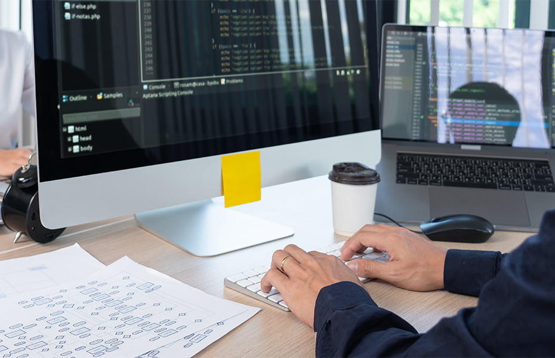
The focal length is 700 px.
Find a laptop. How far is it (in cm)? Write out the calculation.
Location: (468, 125)
Edges: (459, 28), (475, 214)
Size in pixels = √((475 − 459)² + (214 − 28)²) = 187 px
Physical size ≈ 34.0 cm
Distance from the camera = focal length × physical size / size in pixels = 700 × 34.0 / 187 = 127.3 cm
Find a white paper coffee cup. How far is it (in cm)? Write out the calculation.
Location: (352, 196)
Edges: (350, 235), (355, 163)
Size in pixels = √((355 − 350)² + (235 − 163)²) = 72 px
Physical size ≈ 10.8 cm
Distance from the camera = focal length × physical size / size in pixels = 700 × 10.8 / 72 = 105.0 cm
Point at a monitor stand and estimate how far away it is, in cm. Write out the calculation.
Location: (209, 228)
Edges: (137, 222), (292, 234)
Size in pixels = √((292 − 137)² + (234 − 222)²) = 155 px
Physical size ≈ 23.3 cm
Distance from the camera = focal length × physical size / size in pixels = 700 × 23.3 / 155 = 105.2 cm
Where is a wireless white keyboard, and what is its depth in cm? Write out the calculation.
Location: (274, 296)
Edges: (225, 285), (385, 253)
Size in pixels = √((385 − 225)² + (285 − 253)²) = 163 px
Physical size ≈ 20.2 cm
Distance from the camera = focal length × physical size / size in pixels = 700 × 20.2 / 163 = 86.7 cm
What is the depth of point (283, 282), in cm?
82.9
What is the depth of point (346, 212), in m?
1.042
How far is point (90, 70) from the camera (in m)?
0.882
